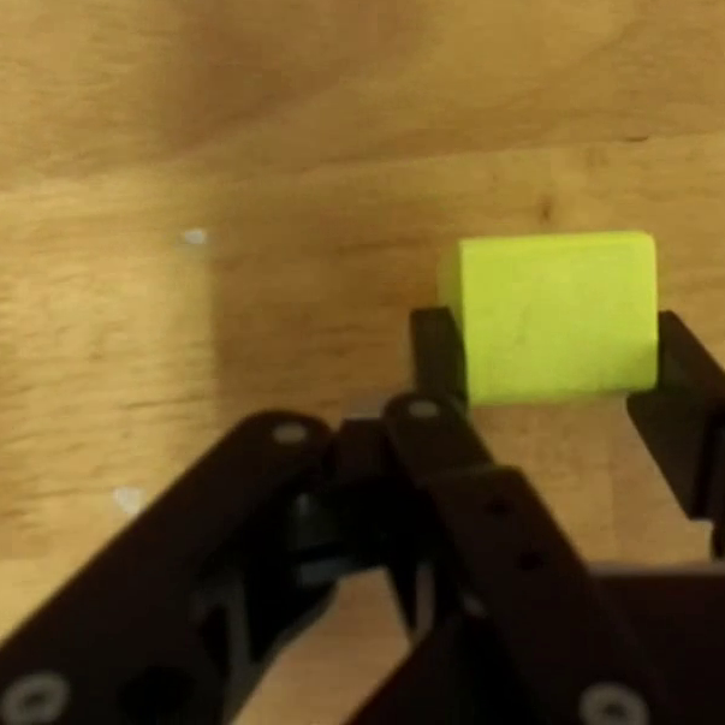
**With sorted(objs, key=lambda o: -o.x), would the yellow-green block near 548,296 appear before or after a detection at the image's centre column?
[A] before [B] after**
A

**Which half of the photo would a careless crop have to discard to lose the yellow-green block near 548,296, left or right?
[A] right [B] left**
A

